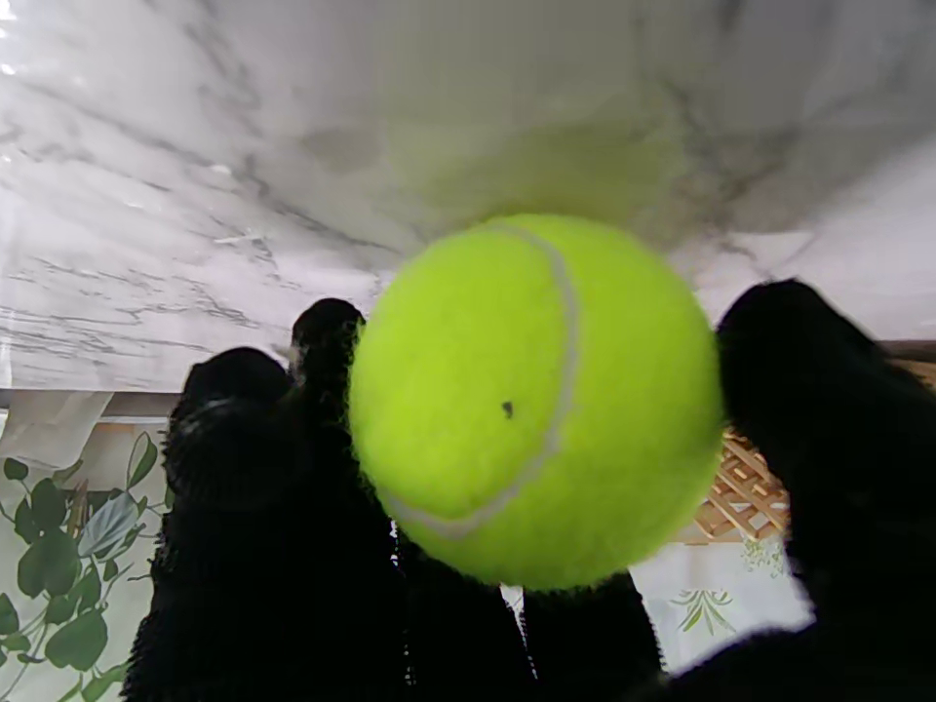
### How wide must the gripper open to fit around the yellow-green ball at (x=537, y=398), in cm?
5.5cm

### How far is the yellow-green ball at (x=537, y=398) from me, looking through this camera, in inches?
2.7in

